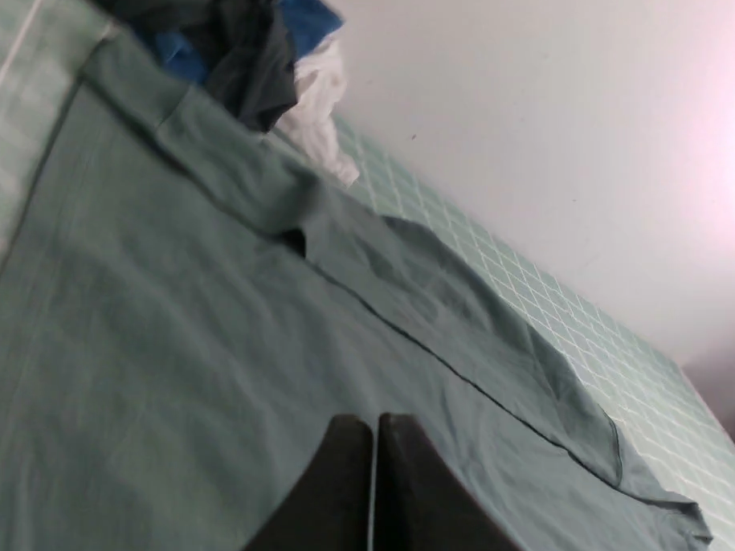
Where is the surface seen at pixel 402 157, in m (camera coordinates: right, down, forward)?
(0.043, -0.143, 0.875)

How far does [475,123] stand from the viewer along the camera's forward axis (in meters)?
0.858

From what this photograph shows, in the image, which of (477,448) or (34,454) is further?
(477,448)

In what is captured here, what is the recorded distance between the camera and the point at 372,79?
0.807 meters

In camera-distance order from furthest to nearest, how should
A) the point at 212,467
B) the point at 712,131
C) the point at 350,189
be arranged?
the point at 712,131 → the point at 350,189 → the point at 212,467

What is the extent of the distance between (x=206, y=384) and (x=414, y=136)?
55.5cm

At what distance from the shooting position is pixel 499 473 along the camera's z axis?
1.719 ft

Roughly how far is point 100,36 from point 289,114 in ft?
0.591

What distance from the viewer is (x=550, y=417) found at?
660 mm

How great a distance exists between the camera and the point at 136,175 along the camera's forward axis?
469 millimetres

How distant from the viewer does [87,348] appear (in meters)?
0.340

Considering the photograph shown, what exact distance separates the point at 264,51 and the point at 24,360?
1.151ft

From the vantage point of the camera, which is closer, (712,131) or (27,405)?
(27,405)

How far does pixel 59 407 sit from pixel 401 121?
24.14 inches

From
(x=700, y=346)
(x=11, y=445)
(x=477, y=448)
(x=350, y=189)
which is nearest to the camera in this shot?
(x=11, y=445)

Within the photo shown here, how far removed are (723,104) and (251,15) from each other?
0.600 meters

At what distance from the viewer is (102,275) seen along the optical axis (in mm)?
382

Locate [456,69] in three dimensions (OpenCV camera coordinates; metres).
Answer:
(0.099, -0.229, 0.810)

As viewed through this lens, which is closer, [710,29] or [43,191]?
[43,191]

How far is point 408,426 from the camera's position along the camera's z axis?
0.360 feet

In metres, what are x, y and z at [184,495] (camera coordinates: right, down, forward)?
(-0.081, 0.097, 0.319)

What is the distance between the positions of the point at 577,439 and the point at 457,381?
15.8cm

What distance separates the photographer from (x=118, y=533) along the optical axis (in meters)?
0.284
